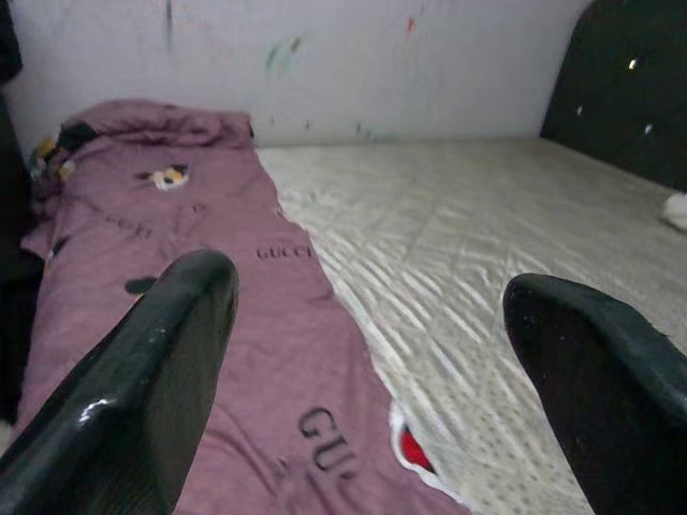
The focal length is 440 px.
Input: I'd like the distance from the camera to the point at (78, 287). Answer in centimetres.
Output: 68.5
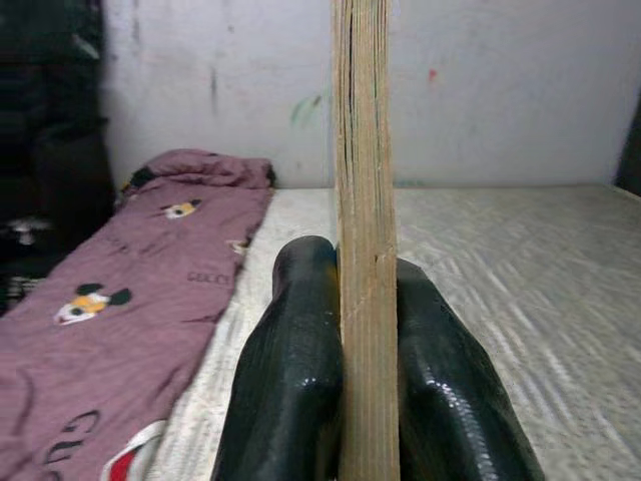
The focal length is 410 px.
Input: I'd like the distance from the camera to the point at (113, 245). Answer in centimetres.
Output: 100.3
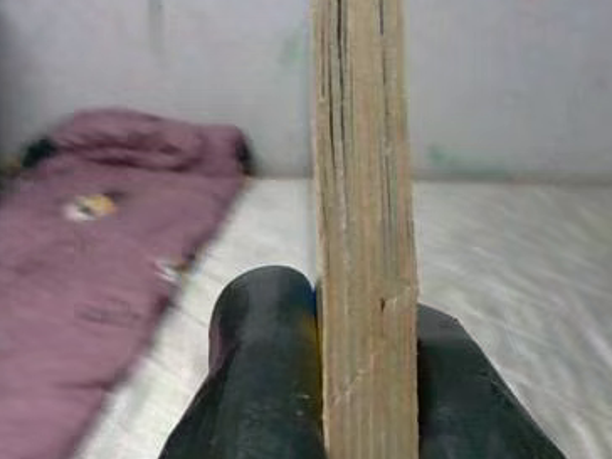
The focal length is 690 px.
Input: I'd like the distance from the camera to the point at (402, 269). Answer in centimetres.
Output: 6.9
